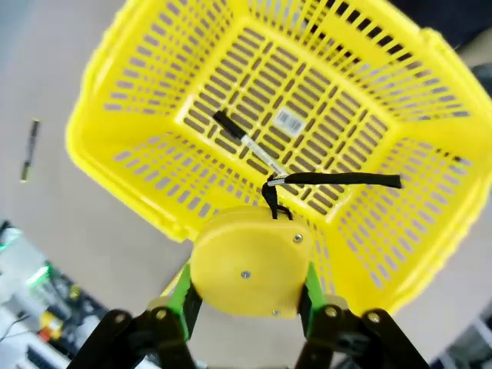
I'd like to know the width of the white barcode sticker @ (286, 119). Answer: 4.0 centimeters.
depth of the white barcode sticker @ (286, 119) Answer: 36.7 centimeters.
